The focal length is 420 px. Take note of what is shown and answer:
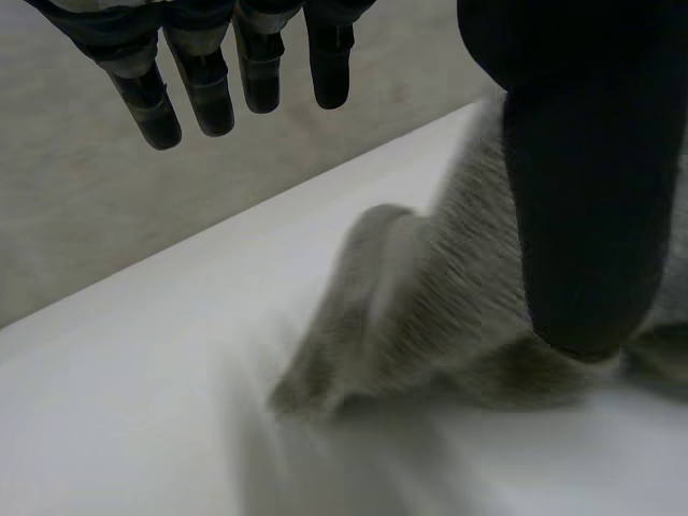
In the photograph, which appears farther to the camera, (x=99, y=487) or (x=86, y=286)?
(x=86, y=286)

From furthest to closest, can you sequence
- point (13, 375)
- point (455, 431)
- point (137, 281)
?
point (137, 281)
point (13, 375)
point (455, 431)

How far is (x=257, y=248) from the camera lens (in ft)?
1.791

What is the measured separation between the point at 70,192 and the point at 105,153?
2.98 inches

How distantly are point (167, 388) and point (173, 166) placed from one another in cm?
38.9

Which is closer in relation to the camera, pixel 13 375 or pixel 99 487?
pixel 99 487

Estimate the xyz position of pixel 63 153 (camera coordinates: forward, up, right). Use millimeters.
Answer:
(578, 150, -388)

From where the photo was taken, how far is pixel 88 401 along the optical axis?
380mm

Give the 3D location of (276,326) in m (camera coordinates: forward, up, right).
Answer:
(0.394, -0.060, -0.064)

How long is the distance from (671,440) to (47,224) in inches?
28.30

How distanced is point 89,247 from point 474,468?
24.11 inches

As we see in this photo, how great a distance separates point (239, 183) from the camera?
0.685m

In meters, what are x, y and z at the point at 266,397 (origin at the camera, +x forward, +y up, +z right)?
(0.328, -0.106, -0.061)

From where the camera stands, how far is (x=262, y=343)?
38.1 centimetres

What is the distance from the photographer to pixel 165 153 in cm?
62.9

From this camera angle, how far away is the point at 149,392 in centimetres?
36.6

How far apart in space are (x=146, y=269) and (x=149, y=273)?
21 millimetres

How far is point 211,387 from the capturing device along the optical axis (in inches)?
13.87

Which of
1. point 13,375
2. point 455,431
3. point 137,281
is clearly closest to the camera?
point 455,431

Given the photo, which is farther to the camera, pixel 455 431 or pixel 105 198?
pixel 105 198

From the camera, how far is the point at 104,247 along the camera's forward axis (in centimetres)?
63.4

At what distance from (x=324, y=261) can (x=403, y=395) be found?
20.6cm

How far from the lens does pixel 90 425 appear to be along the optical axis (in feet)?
1.155
